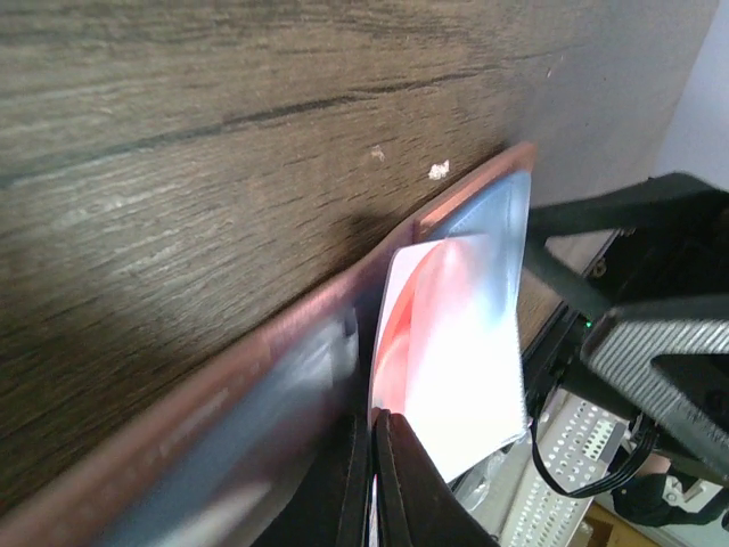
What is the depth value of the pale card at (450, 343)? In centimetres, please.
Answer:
11.9
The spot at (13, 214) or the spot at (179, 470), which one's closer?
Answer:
spot at (13, 214)
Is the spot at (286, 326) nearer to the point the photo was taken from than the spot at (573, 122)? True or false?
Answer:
true
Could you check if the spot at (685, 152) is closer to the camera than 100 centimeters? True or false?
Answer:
true
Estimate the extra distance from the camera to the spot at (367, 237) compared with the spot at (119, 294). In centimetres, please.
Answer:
3.7
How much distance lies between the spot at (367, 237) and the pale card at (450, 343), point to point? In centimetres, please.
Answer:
4.7
